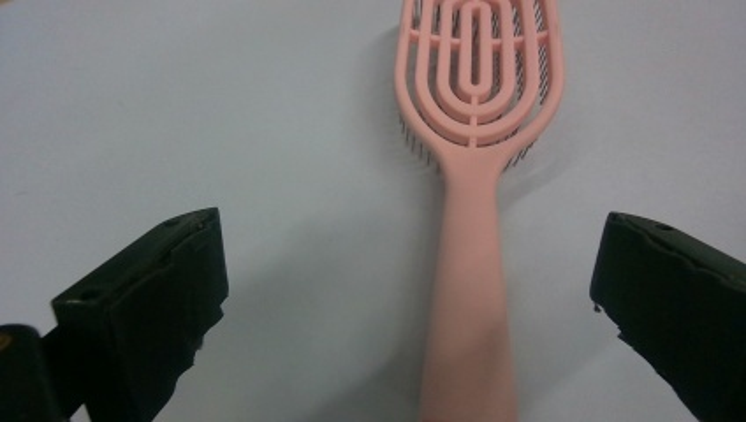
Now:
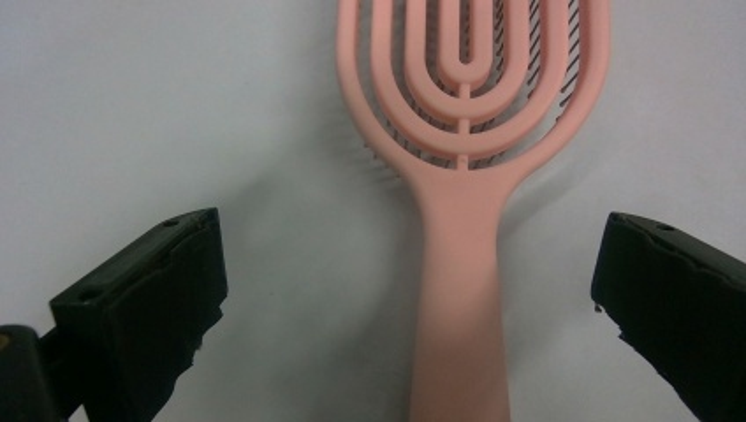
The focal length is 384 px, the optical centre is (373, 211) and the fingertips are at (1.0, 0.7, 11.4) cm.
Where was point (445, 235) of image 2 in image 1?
[459, 186]
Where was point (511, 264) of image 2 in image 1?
[511, 245]
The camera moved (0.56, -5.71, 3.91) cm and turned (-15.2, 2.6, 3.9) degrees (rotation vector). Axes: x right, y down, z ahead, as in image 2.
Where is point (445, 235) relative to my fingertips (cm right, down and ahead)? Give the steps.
Same point in image 1: (459, 186)
Lens distortion: small
Without the rotation = (459, 186) rotated by (15.2, -2.6, -3.9) degrees = (440, 75)
Parallax in y = 75 − 235 = -160 px
Pixels from centre = 75 − 211 = -136 px
Depth = (focal length × move down − pixels from centre × move ahead) / parallax = (384 × (-5.71) − (-136) × 3.91) / (-160) = (-2192.64 − (-531.76)) / (-160) = -1660.88 / (-160) = 10.4 cm
Right of the camera = (x − centre x) × depth / focal length = (445 − 373) × 10.4 / 384 = 2.0 cm
Down from the camera = (y − centre y) × depth / focal length = (235 − 211) × 10.4 / 384 = 0.7 cm
Offset = (right, down, depth) − fingertips = (2.0, 0.7, 10.4) − (1.0, 0.7, 11.4) = (1.0, 0.0, -1.0) cm
Would closing now pinch that exact spot? yes
